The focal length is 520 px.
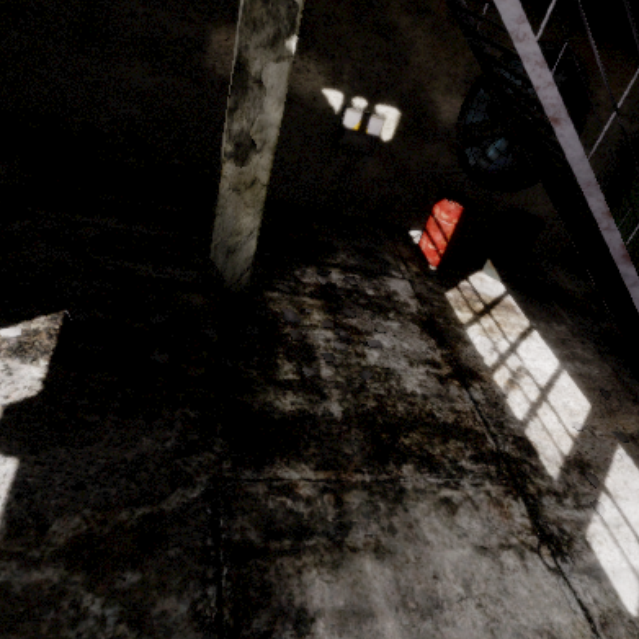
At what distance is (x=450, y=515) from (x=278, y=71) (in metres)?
4.16

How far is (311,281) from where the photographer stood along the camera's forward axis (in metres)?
6.97

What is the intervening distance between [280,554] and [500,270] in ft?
21.1

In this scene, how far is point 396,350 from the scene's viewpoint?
617 centimetres

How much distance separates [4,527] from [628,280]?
555cm

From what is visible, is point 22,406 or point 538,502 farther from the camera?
point 538,502

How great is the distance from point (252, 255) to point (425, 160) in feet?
13.8

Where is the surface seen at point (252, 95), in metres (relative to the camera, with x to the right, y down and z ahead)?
(-0.57, -1.97, 5.12)

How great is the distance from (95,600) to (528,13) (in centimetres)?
873

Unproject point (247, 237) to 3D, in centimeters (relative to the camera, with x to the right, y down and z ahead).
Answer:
(-74, -82, 582)

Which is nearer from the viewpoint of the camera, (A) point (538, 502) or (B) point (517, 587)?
(B) point (517, 587)

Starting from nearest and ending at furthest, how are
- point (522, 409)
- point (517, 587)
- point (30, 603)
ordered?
point (30, 603), point (517, 587), point (522, 409)

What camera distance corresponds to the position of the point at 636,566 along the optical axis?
4.29m

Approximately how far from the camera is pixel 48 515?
3.47m

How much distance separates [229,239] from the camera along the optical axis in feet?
19.1

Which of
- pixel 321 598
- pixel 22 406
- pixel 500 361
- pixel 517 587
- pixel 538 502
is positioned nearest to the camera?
pixel 321 598

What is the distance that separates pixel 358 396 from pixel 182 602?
268 cm

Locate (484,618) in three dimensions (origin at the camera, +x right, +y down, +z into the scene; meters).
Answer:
(1.23, 2.23, 3.53)

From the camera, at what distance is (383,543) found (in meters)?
3.88

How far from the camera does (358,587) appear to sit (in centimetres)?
352

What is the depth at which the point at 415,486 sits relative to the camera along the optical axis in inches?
176

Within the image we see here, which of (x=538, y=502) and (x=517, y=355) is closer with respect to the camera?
(x=538, y=502)

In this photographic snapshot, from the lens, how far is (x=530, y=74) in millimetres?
3785
